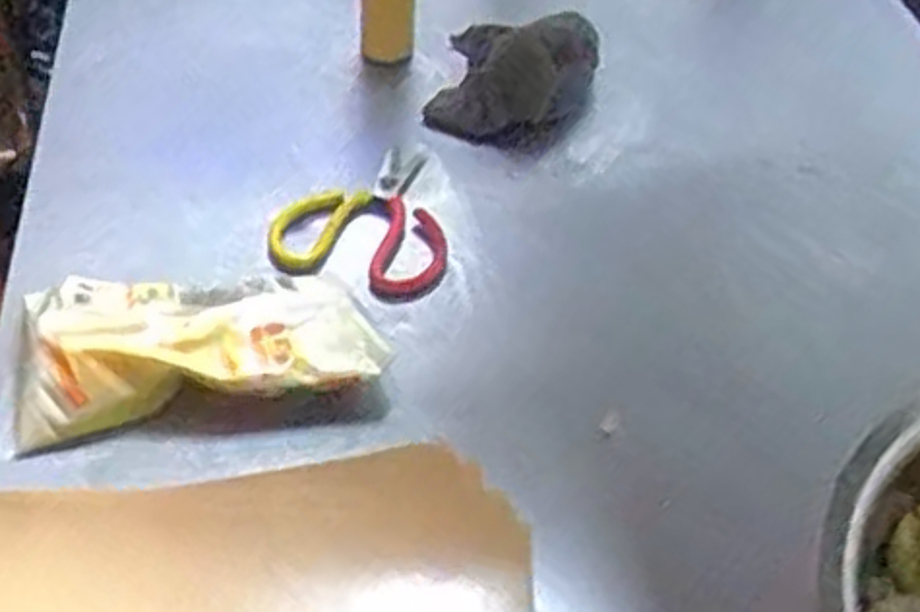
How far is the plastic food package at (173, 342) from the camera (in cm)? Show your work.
Edge pixels: (15, 418), (385, 341)
True size: about 24.3 cm
Size in the image = sqrt((385 - 15)^2 + (418 - 341)^2) = 378 px
Focal length: about 1170 px
Depth = focal length * true size / size in the image = 1170 * 24.3 / 378 = 75.2 cm
